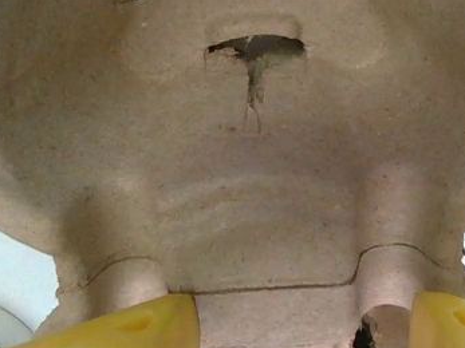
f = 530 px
Estimate the left/right move needed to align the gripper with the carrier near (x=251, y=44). (Unit: centimeters) No need to be exact. Don't use digits.
one centimetre left
How far does the TCP still need to travel forward to reach the level of the carrier near (x=251, y=44) (centimeters)? No need to be exact. Don't use digits.
four centimetres
